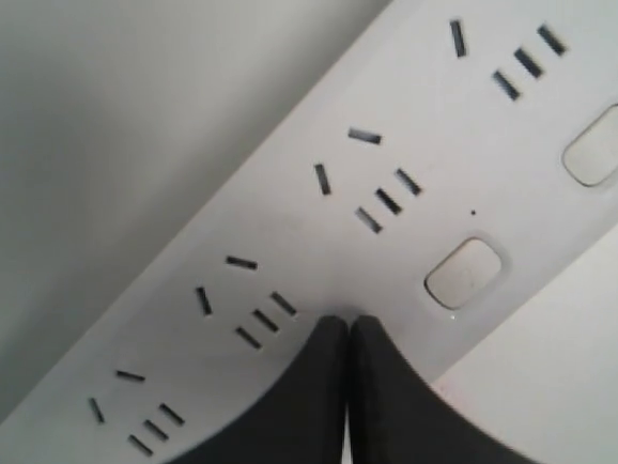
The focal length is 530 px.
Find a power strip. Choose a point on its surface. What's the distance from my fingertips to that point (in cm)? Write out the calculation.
Where the fingertips would meet: pixel (348, 382), depth ≈ 12.0 cm
Power strip: pixel (429, 147), depth ≈ 11.5 cm
Ahead = object depth − fingertip depth = 11.5 − 12.0 = -0.5 cm
Right of the fingertips ≈ 1.8 cm
Down from the fingertips ≈ -5.3 cm
Distance = √(ahead² + right² + down²) = √((-0.5)² + 1.8² + (-5.3)²) = 5.6 cm
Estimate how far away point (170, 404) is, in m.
0.13
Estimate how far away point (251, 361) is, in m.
0.13
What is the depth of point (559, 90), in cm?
11.2
